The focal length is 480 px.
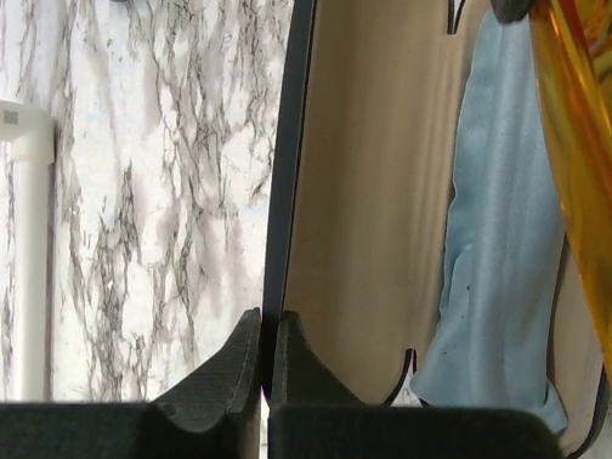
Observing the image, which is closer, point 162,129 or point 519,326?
point 519,326

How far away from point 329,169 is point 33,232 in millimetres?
363

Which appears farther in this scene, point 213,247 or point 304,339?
point 213,247

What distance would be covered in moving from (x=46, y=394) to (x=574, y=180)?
45.6 centimetres

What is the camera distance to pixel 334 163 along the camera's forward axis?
0.474 ft

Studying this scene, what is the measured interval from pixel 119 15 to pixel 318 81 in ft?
0.959

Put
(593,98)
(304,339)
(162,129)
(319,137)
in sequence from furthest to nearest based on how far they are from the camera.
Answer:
1. (162,129)
2. (319,137)
3. (304,339)
4. (593,98)

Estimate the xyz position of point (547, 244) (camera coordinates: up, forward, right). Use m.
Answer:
(-0.005, 0.139, 0.070)

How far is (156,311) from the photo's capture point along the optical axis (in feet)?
1.012

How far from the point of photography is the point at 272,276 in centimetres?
12.8

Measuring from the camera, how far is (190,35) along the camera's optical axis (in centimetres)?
29.9

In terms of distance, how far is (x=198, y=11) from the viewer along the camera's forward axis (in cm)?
29.5

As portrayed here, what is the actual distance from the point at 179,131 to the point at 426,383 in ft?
0.721

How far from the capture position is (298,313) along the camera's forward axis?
137mm

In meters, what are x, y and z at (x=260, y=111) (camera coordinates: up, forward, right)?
(0.062, 0.254, -0.024)

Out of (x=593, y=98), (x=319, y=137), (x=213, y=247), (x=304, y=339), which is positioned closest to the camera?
(x=593, y=98)

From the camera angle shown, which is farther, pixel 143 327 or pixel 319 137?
pixel 143 327

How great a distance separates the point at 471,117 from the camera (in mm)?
156

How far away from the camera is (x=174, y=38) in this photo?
0.311 m

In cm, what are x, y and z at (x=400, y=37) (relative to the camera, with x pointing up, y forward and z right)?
(6.2, 15.8, 3.0)

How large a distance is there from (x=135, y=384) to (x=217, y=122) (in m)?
0.187

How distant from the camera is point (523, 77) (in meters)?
0.140

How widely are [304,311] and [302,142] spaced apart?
1.90 inches
